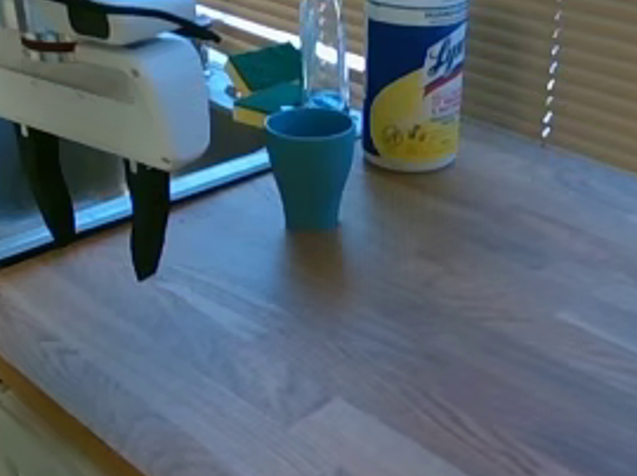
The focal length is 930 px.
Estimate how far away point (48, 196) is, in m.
0.666
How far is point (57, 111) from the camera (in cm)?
60.5
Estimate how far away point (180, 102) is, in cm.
55.0
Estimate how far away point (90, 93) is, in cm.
57.8
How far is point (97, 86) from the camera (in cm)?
57.5
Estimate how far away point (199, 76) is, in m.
0.559
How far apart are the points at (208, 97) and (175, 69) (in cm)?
3.1
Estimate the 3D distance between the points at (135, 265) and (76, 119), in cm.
10.6
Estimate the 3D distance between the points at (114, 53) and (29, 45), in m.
0.073
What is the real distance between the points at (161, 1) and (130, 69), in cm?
4.3
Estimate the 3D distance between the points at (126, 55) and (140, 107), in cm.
3.5
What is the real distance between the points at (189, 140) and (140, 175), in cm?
5.2
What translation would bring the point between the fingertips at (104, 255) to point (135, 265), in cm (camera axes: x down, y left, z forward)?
0.8, -3.0, -3.5
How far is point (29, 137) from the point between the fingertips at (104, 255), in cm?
9.7
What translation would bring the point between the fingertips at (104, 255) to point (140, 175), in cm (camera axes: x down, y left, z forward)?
-4.7, -4.3, -8.0
